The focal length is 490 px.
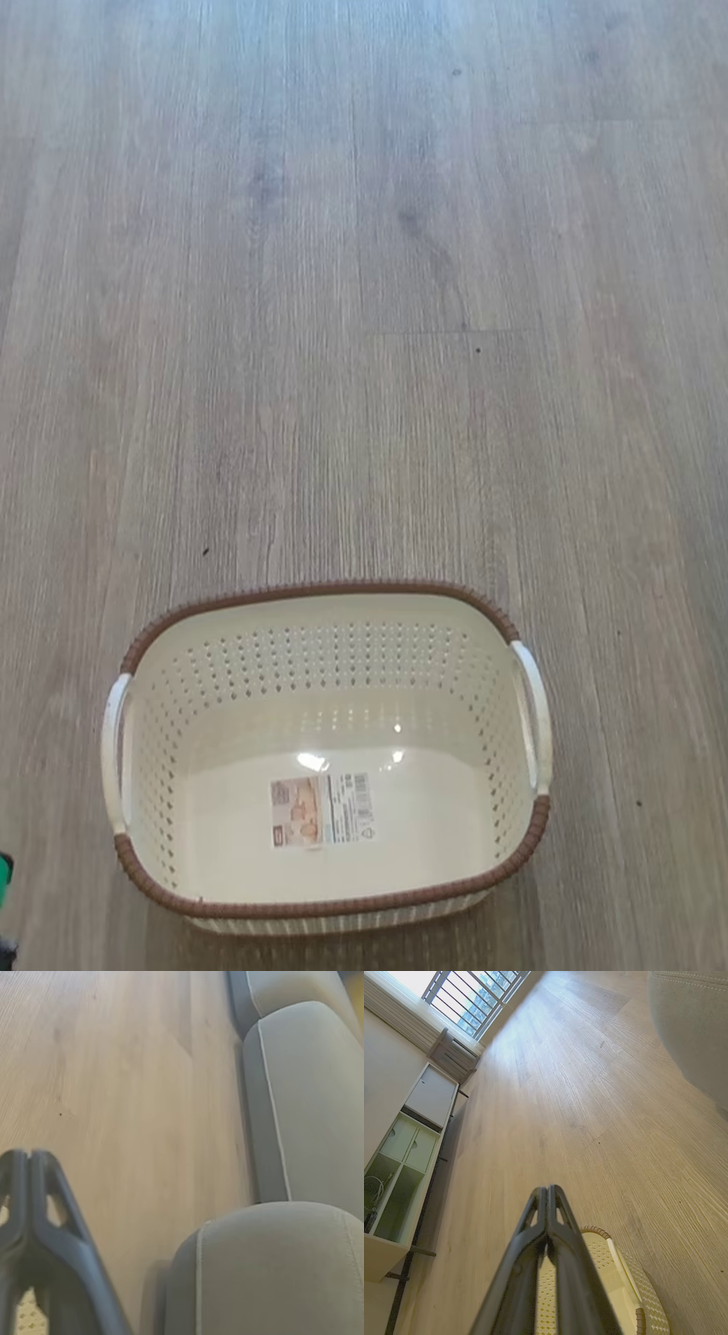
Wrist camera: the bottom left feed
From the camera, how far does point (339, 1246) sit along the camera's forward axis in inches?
30.10

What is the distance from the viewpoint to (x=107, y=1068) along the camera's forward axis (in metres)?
1.06

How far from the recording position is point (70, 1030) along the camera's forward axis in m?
1.00

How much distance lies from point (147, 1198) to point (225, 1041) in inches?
41.96

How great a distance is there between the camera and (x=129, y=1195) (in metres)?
0.95

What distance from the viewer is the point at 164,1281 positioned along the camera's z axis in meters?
0.95

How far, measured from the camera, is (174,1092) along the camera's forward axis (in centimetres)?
132.7

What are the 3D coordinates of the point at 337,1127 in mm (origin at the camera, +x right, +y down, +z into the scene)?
(402, -73, 1460)

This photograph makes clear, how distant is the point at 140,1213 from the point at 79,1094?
26.2 cm

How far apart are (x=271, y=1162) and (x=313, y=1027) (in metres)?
0.55

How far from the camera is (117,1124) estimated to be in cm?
101.3

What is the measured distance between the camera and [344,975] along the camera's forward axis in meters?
2.76

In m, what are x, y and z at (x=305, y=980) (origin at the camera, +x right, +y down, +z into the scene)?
(0.463, -0.672, 2.008)

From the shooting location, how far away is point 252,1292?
2.495ft

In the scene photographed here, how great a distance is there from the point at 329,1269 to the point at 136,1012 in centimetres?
84.9

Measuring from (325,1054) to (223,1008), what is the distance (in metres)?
0.58

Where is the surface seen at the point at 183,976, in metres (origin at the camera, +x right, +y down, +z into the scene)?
(0.007, -0.655, 1.810)

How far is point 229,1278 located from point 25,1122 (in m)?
0.40
